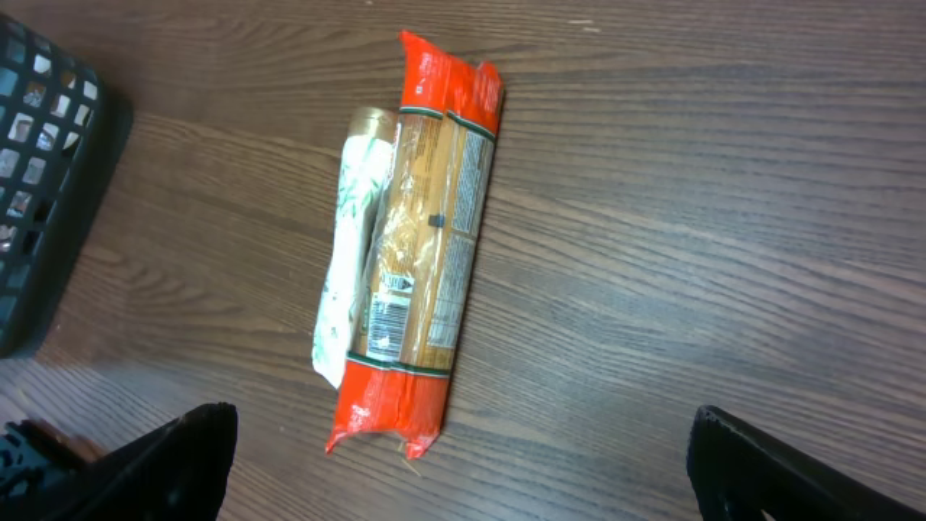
Query: Relative to my fingertips, how far to the side is the barcode at 387,306, in m? Tell me briefly.
Result: Close to 0.050 m left.
Query: Where does the pasta packet at 420,262 sit laterally compared with the fingertips, in m? Reply in plain English.
Result: 0.028 m left to line up with the pasta packet at 420,262.
Query: Would you say the white label at 460,248 is less than 0.44 m from the gripper's fingertips? Return a boolean.
Result: True
Query: How far is the barcode at 387,306 in front of your fingers, counting only the gripper's forward direction, in m? Tell me briefly.
Result: Roughly 0.206 m.
